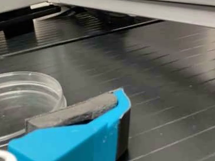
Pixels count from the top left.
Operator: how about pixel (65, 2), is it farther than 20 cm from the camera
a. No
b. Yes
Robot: b
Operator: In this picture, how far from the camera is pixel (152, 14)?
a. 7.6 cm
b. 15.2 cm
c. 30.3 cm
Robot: c
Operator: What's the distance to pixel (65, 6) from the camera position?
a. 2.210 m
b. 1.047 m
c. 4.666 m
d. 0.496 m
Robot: d
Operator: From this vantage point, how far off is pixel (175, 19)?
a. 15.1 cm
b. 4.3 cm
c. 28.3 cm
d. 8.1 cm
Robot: c
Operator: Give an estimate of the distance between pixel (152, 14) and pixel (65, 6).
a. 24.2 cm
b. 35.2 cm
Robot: a
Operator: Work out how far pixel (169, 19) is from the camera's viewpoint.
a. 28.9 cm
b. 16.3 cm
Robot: a
